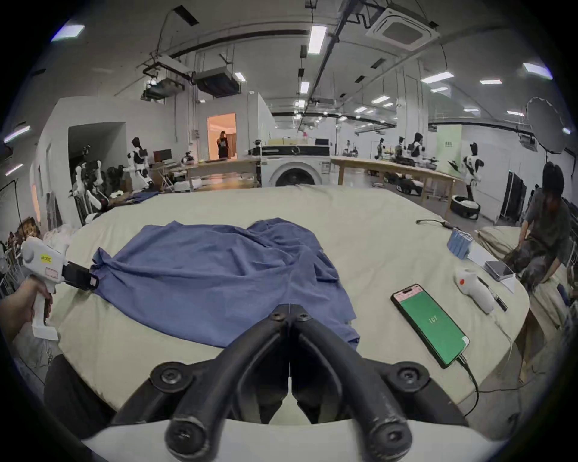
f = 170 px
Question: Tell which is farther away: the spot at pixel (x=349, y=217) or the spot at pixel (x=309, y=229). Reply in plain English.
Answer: That's the spot at pixel (x=349, y=217).

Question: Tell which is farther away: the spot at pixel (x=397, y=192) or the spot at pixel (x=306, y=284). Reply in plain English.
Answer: That's the spot at pixel (x=397, y=192).

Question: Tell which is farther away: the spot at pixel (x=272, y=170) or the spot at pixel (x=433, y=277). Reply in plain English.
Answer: That's the spot at pixel (x=272, y=170).

